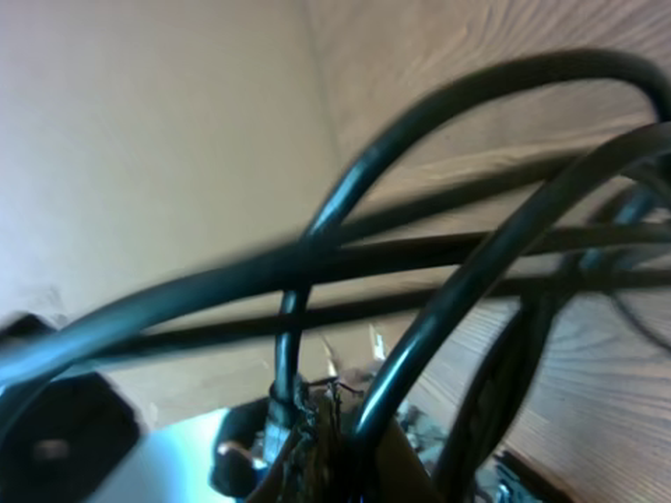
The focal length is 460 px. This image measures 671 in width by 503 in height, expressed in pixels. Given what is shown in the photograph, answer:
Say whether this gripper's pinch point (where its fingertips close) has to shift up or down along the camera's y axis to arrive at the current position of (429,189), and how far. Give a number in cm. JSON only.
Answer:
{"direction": "up", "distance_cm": 11.3}

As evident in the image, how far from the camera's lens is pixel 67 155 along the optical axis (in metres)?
0.78

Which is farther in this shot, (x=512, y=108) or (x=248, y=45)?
(x=248, y=45)

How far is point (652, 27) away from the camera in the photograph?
262 mm

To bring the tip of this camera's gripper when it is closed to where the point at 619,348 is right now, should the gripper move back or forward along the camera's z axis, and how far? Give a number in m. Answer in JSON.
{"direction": "forward", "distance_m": 0.249}

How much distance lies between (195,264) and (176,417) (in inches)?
11.26

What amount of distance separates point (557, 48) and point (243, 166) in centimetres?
62.3

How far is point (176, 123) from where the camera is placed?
32.19 inches

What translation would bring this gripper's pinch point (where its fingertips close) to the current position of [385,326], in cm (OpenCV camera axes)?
(9.2, 11.0, 77.7)

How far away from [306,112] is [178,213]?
30.6 centimetres

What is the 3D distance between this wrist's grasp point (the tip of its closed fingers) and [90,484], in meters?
0.11

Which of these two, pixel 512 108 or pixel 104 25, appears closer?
pixel 512 108

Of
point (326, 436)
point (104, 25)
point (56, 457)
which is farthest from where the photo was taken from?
point (104, 25)

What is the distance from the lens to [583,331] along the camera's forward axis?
37.7 cm

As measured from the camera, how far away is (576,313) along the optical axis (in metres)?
0.38

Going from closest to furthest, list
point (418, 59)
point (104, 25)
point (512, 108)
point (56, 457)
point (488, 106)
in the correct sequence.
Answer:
1. point (56, 457)
2. point (512, 108)
3. point (488, 106)
4. point (418, 59)
5. point (104, 25)

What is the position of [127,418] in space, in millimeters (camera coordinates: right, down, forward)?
(-82, 67, 185)

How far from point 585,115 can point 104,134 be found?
2.447 ft

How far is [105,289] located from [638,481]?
2.610 feet

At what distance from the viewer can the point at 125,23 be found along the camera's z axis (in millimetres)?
778

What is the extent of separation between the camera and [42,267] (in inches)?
30.57

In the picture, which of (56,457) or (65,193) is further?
(65,193)

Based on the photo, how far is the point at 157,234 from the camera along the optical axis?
0.82 meters

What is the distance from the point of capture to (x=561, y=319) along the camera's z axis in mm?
401

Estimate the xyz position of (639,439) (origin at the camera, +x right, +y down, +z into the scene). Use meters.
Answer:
(0.244, 0.151, 0.349)

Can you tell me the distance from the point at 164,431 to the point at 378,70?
2.398 ft

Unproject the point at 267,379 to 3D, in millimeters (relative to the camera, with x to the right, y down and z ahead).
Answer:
(-133, 254, 911)
